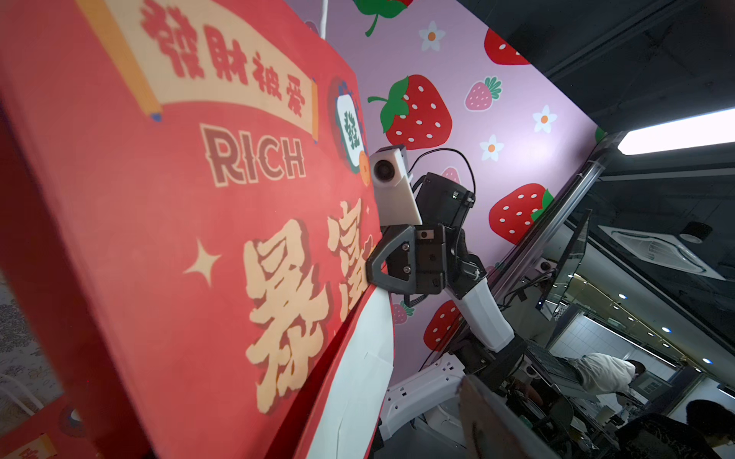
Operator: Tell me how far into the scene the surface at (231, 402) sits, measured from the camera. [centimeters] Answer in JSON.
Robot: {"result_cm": 6.9}
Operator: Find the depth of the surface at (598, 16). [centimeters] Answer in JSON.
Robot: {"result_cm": 166.9}
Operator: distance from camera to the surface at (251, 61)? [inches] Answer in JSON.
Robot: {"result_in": 3.5}
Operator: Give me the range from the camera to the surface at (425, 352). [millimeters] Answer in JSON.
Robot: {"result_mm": 745}
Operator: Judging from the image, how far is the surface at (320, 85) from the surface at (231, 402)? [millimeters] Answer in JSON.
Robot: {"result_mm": 137}
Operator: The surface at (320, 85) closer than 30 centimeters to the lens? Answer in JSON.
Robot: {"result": true}
